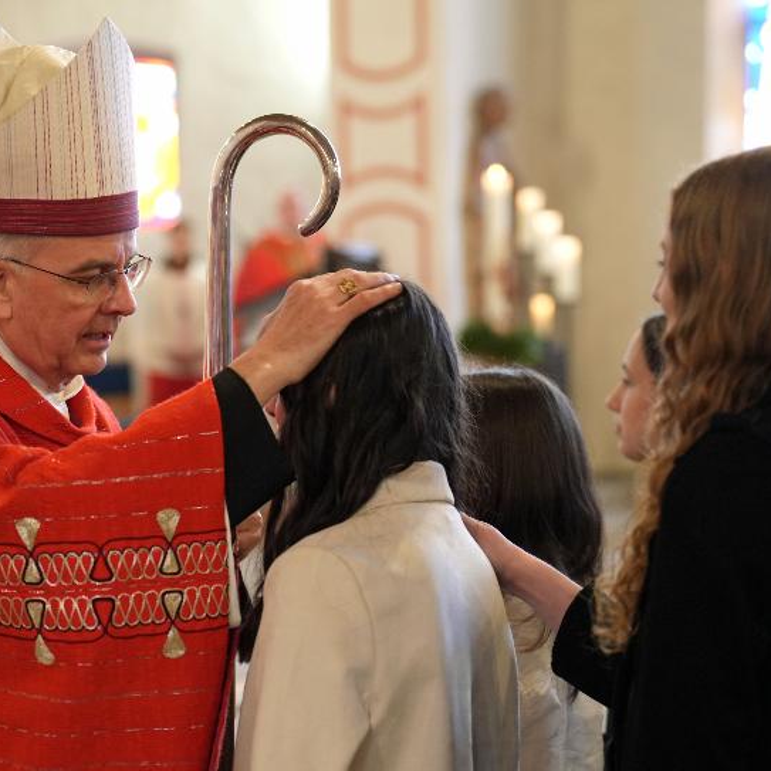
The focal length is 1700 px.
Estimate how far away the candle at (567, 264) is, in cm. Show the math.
Opposite edges: (567, 234), (567, 303)
Real size ≈ 39.0 cm
Apparent size = 303 - 234 = 69 px
Distance = focal length · real size / apparent size = 1700 · 39.0 / 69 = 960.9 cm
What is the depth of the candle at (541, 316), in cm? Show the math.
Opposite edges: (544, 292), (542, 336)
Real size ≈ 22.5 cm
Apparent size = √((544 - 542)² + (336 - 292)²) = 44 px
Distance = focal length · real size / apparent size = 1700 · 22.5 / 44 = 869.3 cm
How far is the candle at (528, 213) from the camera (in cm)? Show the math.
Opposite edges: (529, 185), (529, 249)
Real size ≈ 37.3 cm
Apparent size = 249 - 185 = 64 px
Distance = focal length · real size / apparent size = 1700 · 37.3 / 64 = 990.8 cm
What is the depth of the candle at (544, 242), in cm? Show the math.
Opposite edges: (544, 209), (549, 267)
Real size ≈ 34.0 cm
Apparent size = √((549 - 544)² + (267 - 209)²) = 58 px
Distance = focal length · real size / apparent size = 1700 · 34.0 / 58 = 996.6 cm
